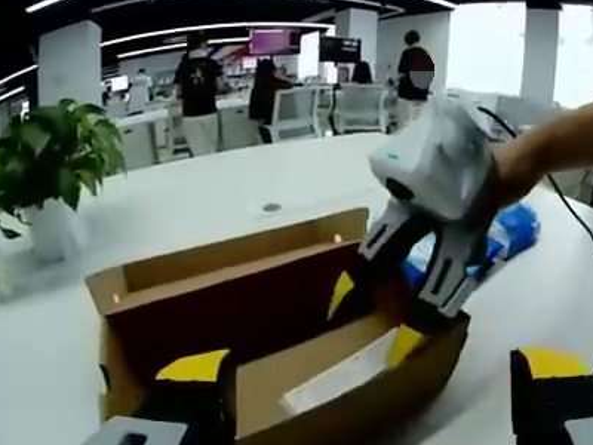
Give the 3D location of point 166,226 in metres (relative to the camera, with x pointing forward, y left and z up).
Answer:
(0.614, 0.273, -0.008)

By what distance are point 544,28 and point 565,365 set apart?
5.592 meters

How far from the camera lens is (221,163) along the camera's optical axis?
99.9 cm

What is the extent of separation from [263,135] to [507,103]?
3581 millimetres

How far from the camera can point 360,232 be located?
0.358 meters

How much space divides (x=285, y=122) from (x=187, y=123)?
947 millimetres

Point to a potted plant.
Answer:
[43, 168]

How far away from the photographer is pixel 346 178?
2.590 ft

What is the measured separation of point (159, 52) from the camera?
220.29 inches

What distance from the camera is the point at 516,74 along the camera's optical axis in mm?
3727

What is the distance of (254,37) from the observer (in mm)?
3033

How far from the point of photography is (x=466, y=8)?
13.718 ft

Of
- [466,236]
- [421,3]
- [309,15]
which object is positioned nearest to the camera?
[466,236]

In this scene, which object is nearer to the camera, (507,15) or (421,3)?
(507,15)

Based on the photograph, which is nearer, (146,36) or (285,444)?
(285,444)

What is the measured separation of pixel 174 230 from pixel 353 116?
318.7 centimetres

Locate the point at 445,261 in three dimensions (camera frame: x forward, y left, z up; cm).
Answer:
(19.8, -10.2, -2.8)

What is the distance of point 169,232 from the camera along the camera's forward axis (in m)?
0.586
